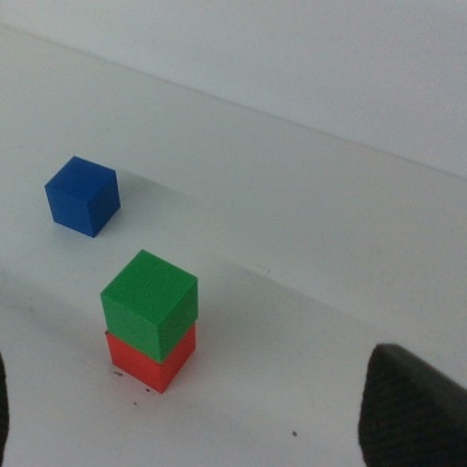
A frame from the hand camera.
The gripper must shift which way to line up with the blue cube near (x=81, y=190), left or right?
left
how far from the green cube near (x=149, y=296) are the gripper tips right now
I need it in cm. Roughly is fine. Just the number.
29
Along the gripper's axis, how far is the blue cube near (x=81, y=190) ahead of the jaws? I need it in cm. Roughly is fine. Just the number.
42
